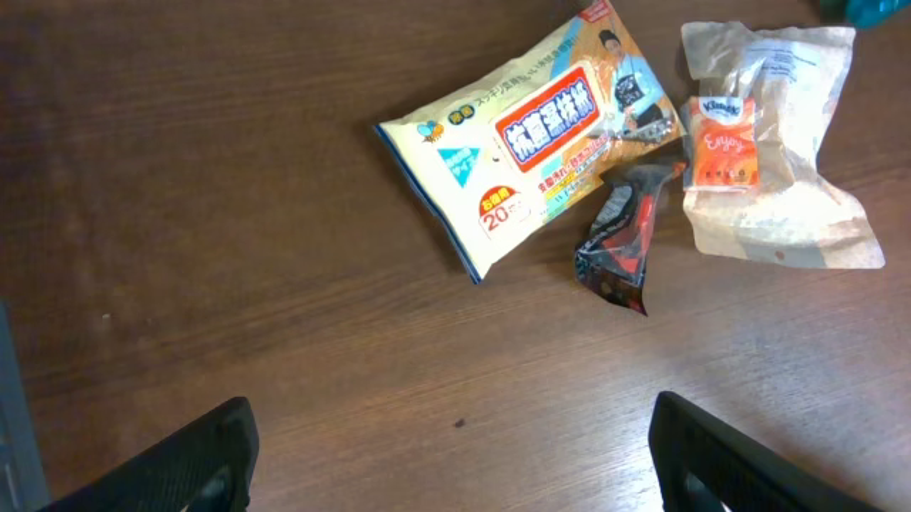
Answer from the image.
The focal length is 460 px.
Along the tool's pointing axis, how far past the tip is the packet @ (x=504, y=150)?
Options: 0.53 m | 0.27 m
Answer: 0.27 m
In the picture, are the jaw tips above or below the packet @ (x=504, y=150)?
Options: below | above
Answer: below
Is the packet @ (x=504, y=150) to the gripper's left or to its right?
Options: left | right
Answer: right
